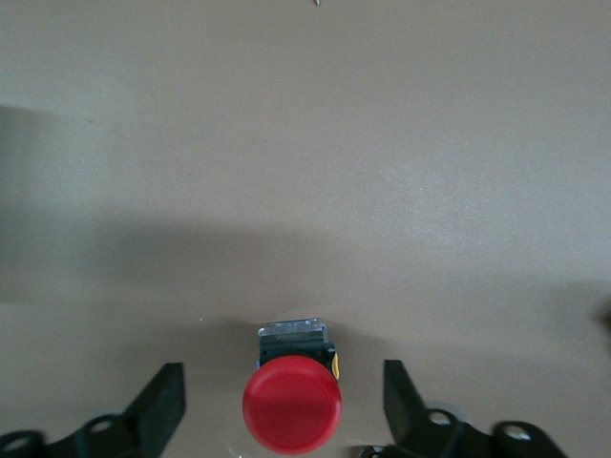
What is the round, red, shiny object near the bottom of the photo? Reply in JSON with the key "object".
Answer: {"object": "push button"}
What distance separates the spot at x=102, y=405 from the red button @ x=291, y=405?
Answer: Approximately 14.1 centimetres.
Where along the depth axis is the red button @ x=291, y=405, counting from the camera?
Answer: The camera is 13.8 centimetres from the red button @ x=291, y=405.
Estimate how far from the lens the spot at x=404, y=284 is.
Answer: About 21.6 centimetres.
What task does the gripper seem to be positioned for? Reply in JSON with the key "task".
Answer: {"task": "pressing or grasping the red button"}
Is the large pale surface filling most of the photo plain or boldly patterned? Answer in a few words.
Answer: Mostly plain
